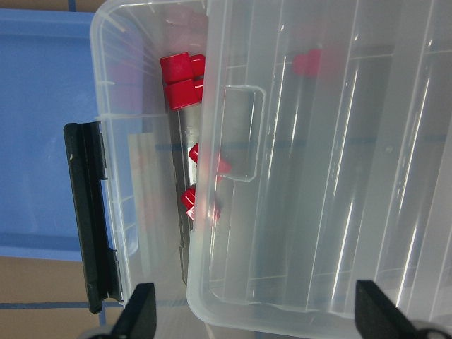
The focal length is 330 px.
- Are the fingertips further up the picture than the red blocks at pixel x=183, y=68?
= no
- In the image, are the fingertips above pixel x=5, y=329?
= yes
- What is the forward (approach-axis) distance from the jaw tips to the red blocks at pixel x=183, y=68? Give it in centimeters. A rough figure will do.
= 27
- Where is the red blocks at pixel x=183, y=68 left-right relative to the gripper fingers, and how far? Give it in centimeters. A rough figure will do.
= left 7
